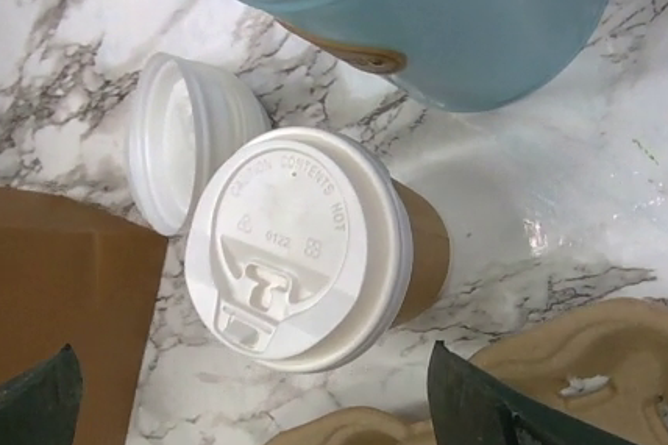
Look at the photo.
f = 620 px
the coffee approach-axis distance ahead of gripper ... 2.7 inches
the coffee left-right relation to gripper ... right
